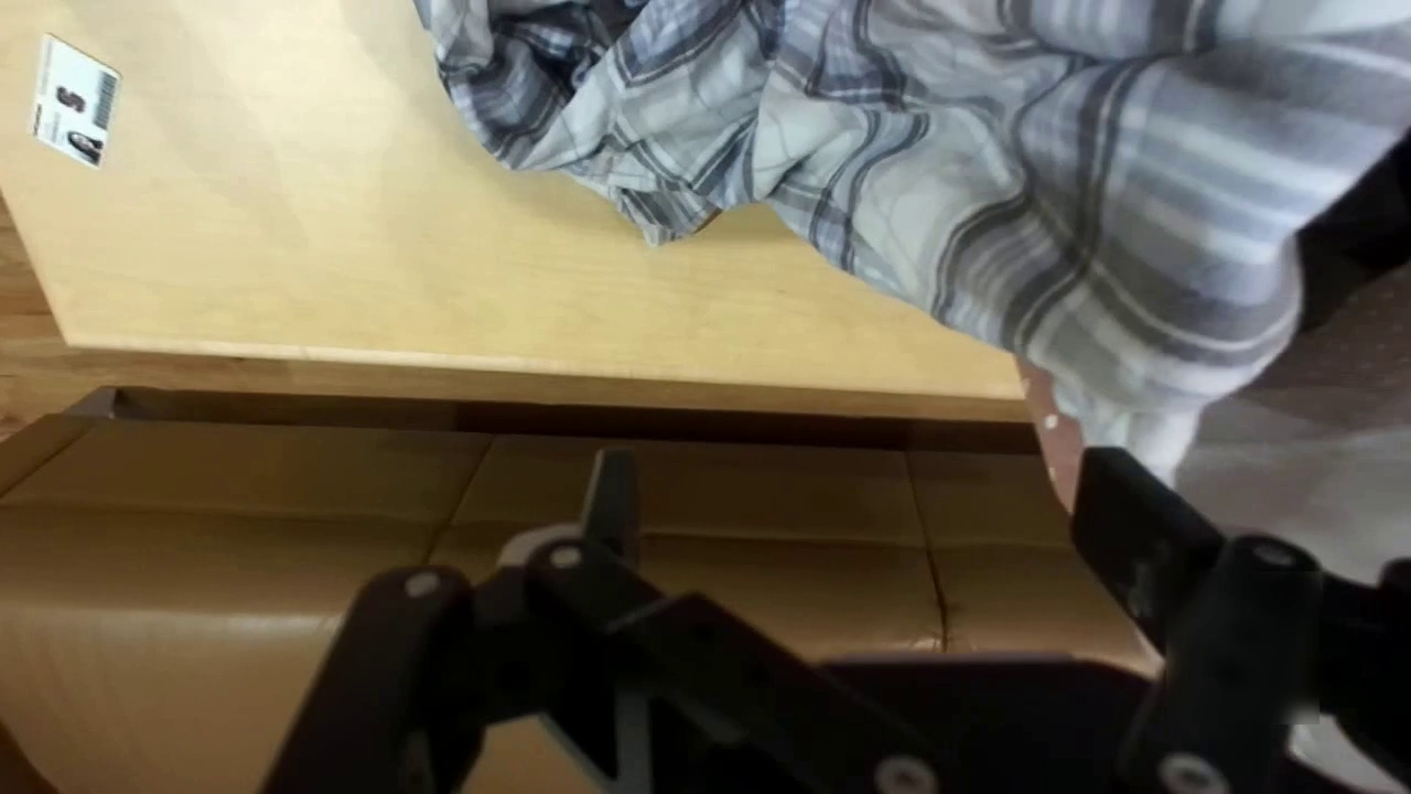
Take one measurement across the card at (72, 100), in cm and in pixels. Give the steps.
True size ≈ 5.9 cm
Edges: (34, 93), (112, 108)
Size in pixels = sqrt((112 - 34)^2 + (108 - 93)^2) = 79 px
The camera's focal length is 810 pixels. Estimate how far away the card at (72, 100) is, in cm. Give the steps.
Distance = focal length * true size / size in pixels = 810 * 5.9 / 79 = 60.5 cm
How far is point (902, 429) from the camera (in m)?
1.199
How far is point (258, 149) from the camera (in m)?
0.622
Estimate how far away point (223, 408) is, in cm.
128.4
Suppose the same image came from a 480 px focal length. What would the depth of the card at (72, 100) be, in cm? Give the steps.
Distance = focal length * true size / size in pixels = 480 * 5.9 / 79 = 35.8 cm
